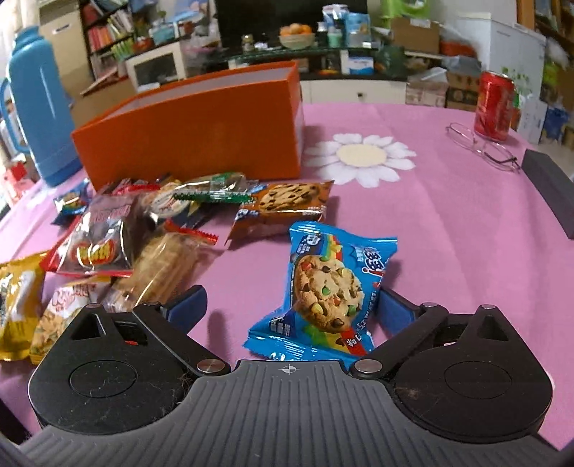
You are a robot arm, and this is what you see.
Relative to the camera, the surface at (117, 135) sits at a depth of 0.243 metres.
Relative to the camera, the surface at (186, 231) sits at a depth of 0.192 metres.
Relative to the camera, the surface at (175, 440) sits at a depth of 0.032 metres.
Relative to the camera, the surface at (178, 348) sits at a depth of 0.062 metres.
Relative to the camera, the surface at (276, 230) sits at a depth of 0.201 metres.
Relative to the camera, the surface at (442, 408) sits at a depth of 0.038 metres.
